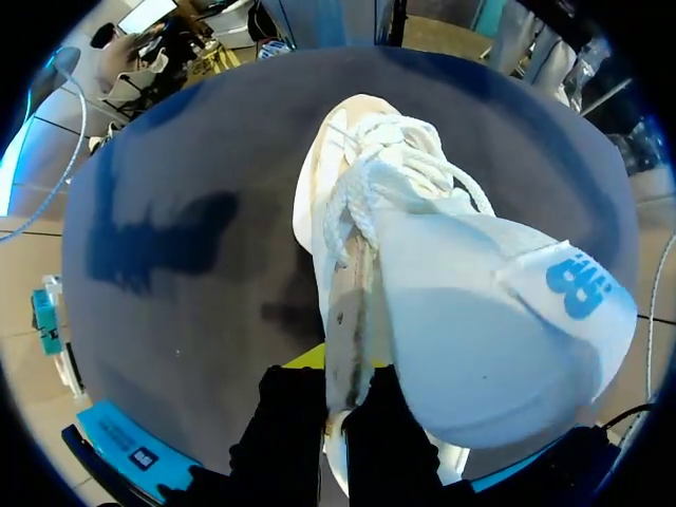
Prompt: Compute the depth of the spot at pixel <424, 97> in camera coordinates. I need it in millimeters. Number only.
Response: 185

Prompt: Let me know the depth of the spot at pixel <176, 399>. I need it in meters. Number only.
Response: 0.211

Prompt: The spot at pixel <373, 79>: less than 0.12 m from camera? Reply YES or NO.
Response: NO

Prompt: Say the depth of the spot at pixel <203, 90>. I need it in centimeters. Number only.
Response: 21.5

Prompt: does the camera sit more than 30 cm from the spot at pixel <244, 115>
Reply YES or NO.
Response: NO

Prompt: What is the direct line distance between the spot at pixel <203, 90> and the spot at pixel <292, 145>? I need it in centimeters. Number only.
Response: 20.7

